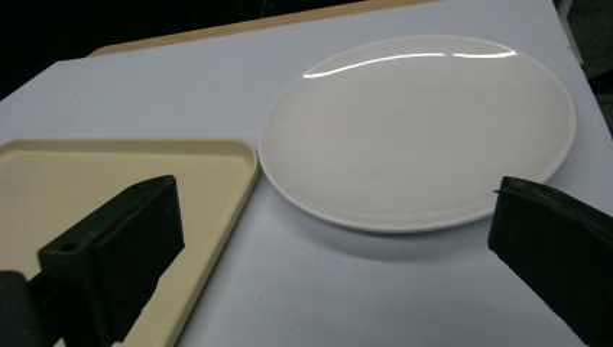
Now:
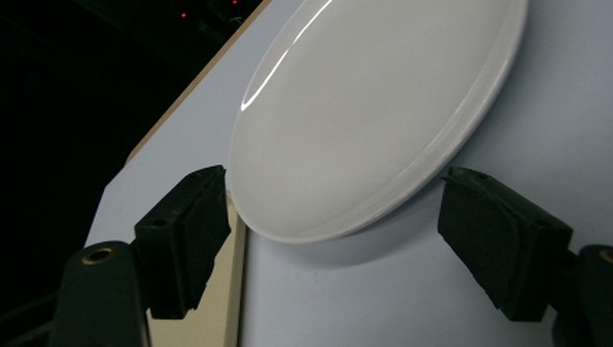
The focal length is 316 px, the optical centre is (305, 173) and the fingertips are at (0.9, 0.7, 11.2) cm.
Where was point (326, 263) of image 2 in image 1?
[332, 244]
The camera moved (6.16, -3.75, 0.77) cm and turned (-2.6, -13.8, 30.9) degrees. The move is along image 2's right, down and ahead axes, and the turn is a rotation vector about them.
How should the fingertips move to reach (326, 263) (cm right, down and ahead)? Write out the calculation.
In image 1: (332, 244)
Lens distortion: small
With the camera's turn undone = (332, 244) rotated by (2.6, 13.8, -30.9) degrees = (439, 188)
Parallax in x = 439 − 326 = 113 px
Pixels from centre = 439 − 305 = 134 px
Depth = (focal length × move right − pixels from centre × move ahead) ÷ parallax = (316 × 6.16 − 134 × 0.77) ÷ 113 = (1946.56 − 103.18) ÷ 113 = 1843.38 ÷ 113 = 16.3 cm
Right of the camera = (x − centre x) × depth ÷ focal length = (326 − 305) × 16.3 ÷ 316 = 1.1 cm
Down from the camera = (y − centre y) × depth ÷ focal length = (263 − 173) × 16.3 ÷ 316 = 4.6 cm
Offset = (right, down, depth) − fingertips = (1.1, 4.6, 16.3) − (0.9, 0.7, 11.2) = (0.2, 3.9, 5.1) cm
Between the fingers? no
